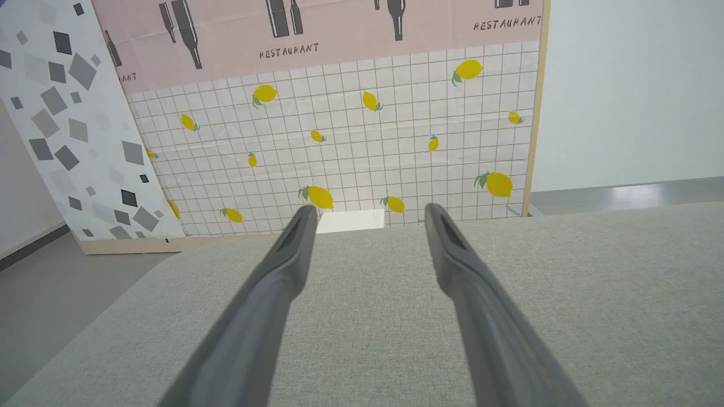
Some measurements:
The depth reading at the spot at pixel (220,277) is 36.3 cm.
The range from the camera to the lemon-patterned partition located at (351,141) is 87.3 cm.
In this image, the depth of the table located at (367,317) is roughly 26.2 cm.
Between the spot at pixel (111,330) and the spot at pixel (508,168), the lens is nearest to the spot at pixel (111,330).
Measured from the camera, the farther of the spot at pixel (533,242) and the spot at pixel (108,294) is the spot at pixel (108,294).
